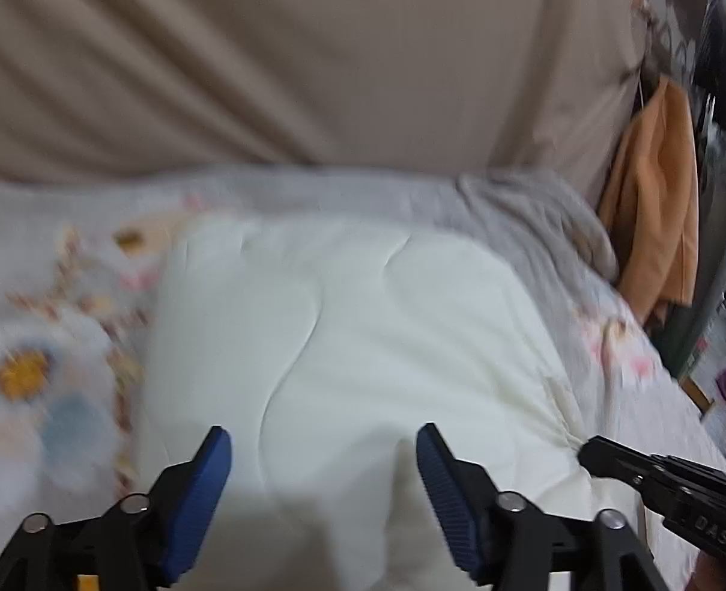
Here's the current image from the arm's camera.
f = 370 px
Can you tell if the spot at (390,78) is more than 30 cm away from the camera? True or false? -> True
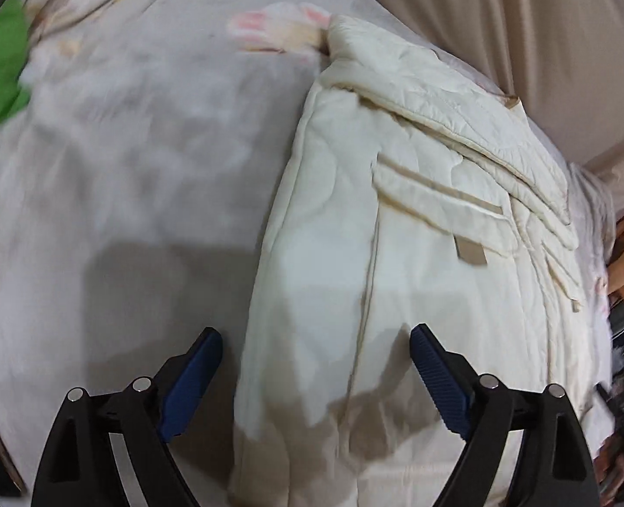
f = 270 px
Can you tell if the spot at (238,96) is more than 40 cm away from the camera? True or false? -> False
